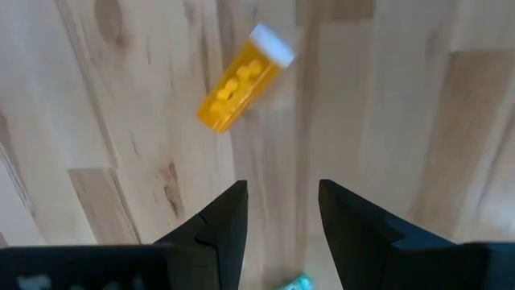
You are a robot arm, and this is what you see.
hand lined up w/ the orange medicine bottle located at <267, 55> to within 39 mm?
No.
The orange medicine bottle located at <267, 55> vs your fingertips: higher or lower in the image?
In the image, the orange medicine bottle located at <267, 55> appears higher than the fingertips.
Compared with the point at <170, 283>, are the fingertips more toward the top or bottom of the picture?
The fingertips are nearer the top of the picture than the point at <170, 283>.
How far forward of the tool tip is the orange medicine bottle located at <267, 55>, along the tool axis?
I'd say 53 mm.
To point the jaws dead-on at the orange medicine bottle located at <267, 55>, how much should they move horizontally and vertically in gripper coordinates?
Move the gripper 8 mm to the left and 52 mm up.
